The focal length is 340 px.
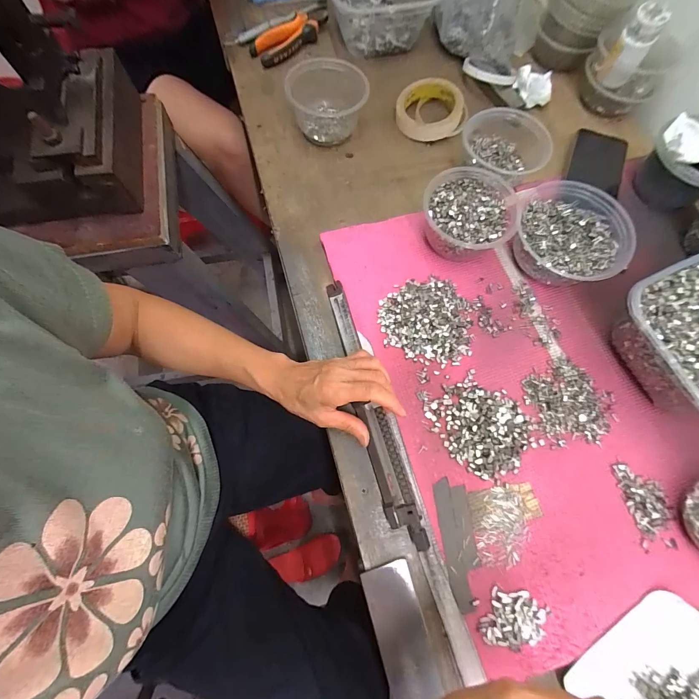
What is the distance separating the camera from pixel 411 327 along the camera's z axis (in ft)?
1.360

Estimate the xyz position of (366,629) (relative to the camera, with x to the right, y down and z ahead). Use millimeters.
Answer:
(25, 410, 486)

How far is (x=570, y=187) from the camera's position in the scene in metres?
0.425

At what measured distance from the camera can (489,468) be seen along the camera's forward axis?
364 millimetres

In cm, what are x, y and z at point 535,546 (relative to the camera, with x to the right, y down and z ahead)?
(19.2, 20.3, 34.6)

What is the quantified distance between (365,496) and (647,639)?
30.1 cm

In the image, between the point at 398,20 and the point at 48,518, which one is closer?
the point at 48,518

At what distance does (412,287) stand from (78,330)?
35.0cm

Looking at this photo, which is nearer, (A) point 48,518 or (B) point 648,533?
(A) point 48,518

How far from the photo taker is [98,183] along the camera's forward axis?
1.492ft

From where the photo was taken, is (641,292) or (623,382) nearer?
(641,292)

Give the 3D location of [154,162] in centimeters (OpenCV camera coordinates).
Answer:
(-31.8, -30.4, 55.4)

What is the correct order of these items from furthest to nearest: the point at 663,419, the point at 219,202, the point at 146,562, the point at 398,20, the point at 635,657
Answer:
the point at 219,202 > the point at 398,20 > the point at 663,419 > the point at 635,657 > the point at 146,562

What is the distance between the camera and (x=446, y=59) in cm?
59.3

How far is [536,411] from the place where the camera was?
0.387 m

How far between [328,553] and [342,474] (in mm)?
709

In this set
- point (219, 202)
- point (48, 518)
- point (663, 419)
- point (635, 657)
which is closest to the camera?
point (48, 518)

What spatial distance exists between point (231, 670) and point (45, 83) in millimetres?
766

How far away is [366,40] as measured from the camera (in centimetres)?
57.2

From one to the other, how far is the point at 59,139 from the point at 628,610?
828 millimetres

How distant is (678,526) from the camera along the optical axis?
35.4 cm

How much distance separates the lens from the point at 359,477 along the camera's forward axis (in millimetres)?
375
